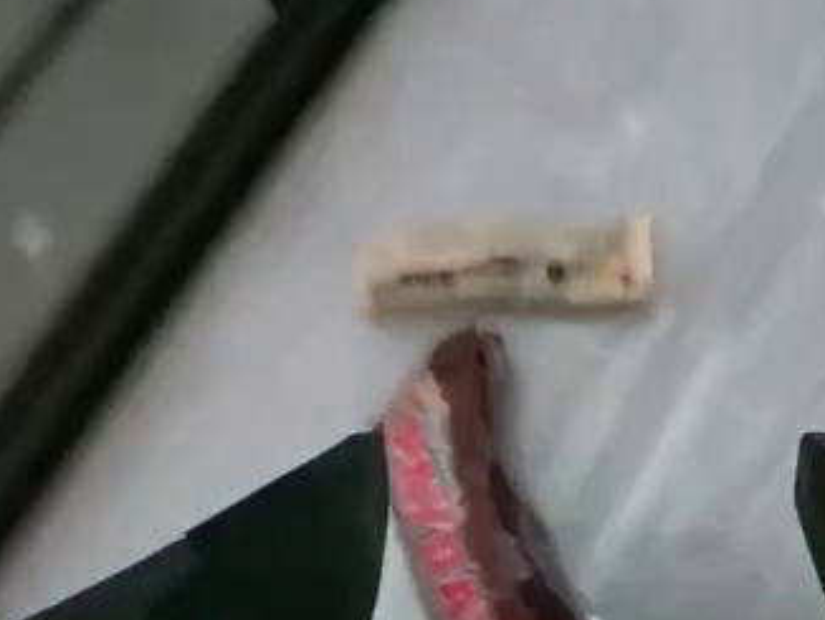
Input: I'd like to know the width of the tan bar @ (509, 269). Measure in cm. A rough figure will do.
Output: The tan bar @ (509, 269): about 2 centimetres.
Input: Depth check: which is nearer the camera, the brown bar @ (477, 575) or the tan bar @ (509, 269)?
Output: The brown bar is closer.
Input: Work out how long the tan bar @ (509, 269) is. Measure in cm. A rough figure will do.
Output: Somewhere around 7 centimetres.
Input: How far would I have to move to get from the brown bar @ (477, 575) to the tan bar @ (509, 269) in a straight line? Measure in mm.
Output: About 74 millimetres, straight-line.
